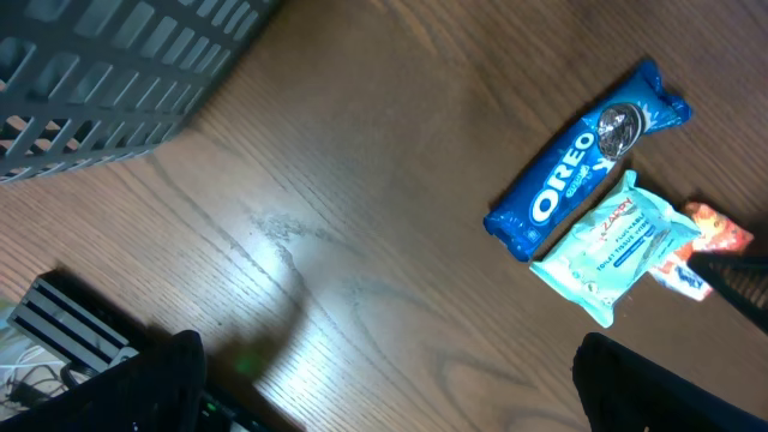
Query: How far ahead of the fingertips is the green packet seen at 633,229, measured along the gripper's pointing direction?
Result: 21.5 cm.
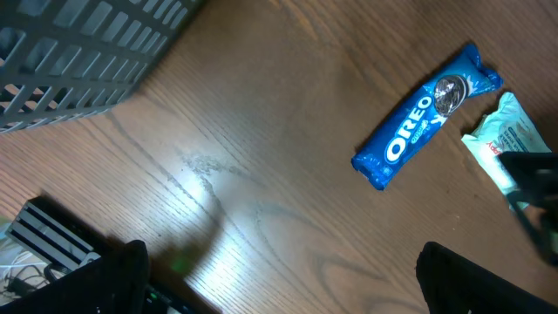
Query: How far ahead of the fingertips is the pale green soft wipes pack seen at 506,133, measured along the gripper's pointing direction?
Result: 25.8 cm.
